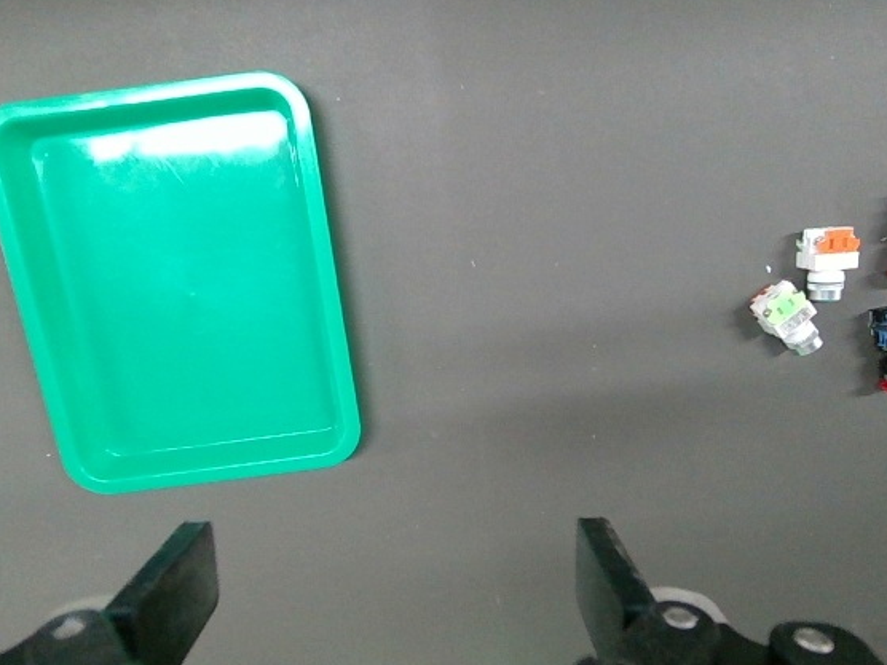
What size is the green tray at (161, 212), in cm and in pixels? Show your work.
Physical size: about 33.4 cm
Edges: (136, 88), (200, 482)
Size in the image = sqrt((200 - 136)^2 + (482 - 88)^2) = 399 px
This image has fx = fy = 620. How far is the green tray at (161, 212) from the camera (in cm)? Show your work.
Depth = focal length * physical size / size in the image = 620 * 33.4 / 399 = 51.9 cm
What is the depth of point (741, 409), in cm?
57.3
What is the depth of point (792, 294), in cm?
52.3
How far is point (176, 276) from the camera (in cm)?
53.5
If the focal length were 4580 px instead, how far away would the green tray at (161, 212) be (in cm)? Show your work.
Depth = focal length * physical size / size in the image = 4580 * 33.4 / 399 = 383.4 cm
